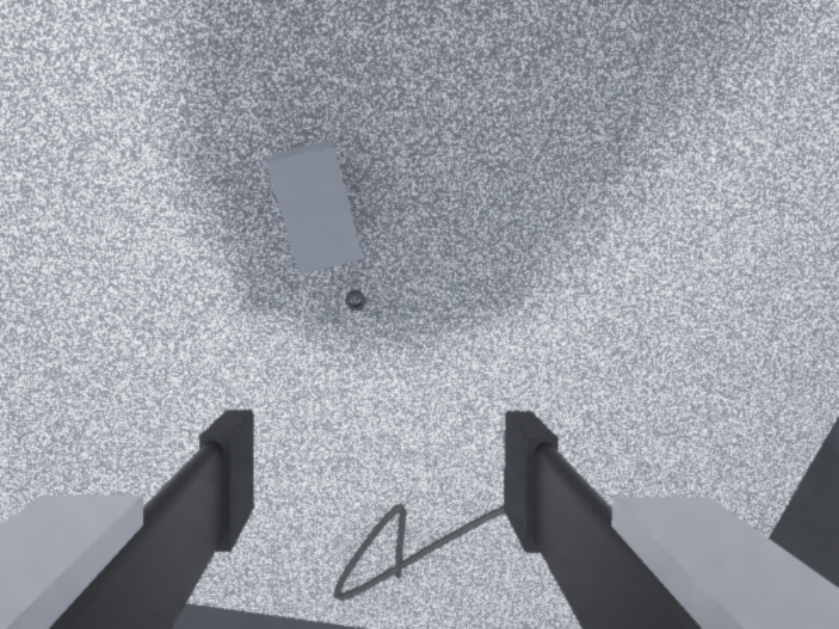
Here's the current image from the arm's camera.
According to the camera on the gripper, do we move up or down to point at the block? Up, in its own frame.
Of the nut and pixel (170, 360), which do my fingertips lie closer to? The nut sits closer.
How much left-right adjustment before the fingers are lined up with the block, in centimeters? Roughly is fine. Should be 4 cm left.
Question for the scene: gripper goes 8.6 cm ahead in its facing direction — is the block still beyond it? Yes
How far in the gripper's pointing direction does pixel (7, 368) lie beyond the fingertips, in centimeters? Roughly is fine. It's 27 cm.
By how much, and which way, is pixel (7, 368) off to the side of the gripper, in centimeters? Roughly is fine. 26 cm left to line up with pixel (7, 368).
